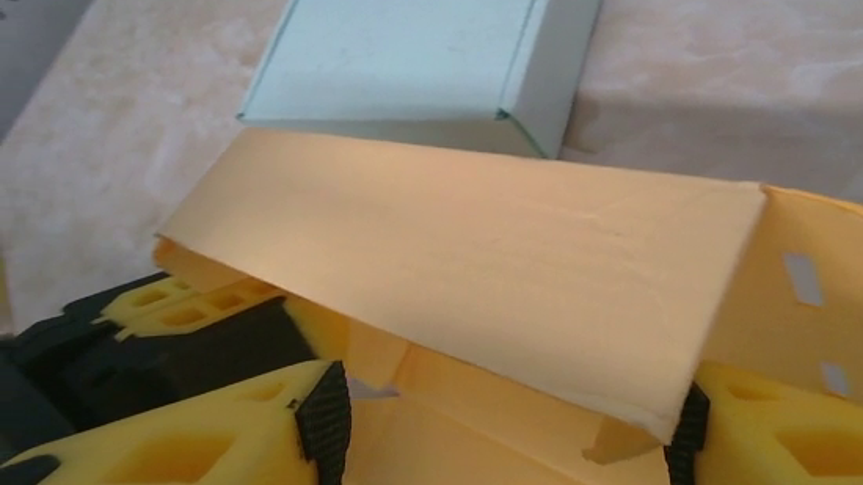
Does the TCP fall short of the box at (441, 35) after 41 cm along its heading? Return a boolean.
false
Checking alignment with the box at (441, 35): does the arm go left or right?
left
